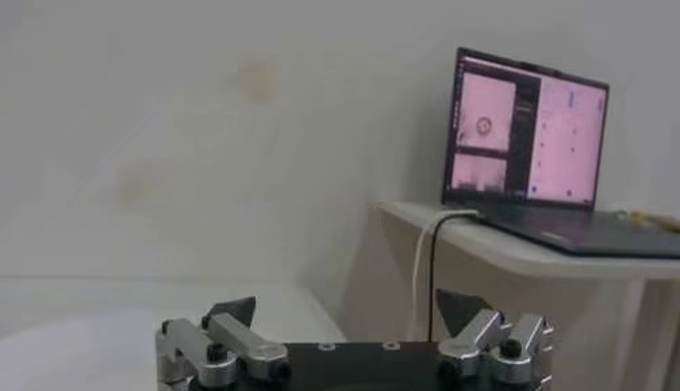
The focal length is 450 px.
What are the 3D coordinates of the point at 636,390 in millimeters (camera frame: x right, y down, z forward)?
(500, 329, 756)

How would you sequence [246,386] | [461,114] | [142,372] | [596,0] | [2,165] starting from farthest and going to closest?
[596,0] → [461,114] → [2,165] → [142,372] → [246,386]

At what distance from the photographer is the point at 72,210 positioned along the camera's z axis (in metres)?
0.62

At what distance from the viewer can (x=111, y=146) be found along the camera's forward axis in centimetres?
62.8

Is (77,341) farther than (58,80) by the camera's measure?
No

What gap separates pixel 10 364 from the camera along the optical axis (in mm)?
386

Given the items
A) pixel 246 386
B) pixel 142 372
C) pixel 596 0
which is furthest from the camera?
pixel 596 0

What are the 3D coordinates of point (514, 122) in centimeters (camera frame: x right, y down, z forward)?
(30.2, -12.7, 78.1)

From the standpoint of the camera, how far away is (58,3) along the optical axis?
1.906 feet

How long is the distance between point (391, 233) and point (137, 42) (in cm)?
51.0

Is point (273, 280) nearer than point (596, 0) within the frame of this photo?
Yes

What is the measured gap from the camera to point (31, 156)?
0.59m

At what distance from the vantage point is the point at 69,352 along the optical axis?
1.405ft

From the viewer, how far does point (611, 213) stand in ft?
3.10

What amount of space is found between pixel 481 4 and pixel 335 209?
449mm

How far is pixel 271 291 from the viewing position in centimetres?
70.1

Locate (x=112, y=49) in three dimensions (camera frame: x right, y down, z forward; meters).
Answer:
(-0.318, -0.204, 0.611)

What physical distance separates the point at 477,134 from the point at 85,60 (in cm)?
60.6

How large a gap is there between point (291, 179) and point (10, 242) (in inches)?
16.14

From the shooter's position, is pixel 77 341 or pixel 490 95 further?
pixel 490 95

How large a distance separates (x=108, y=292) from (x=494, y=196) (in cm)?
62.1

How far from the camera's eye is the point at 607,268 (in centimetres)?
50.9

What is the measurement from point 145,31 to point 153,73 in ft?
0.19
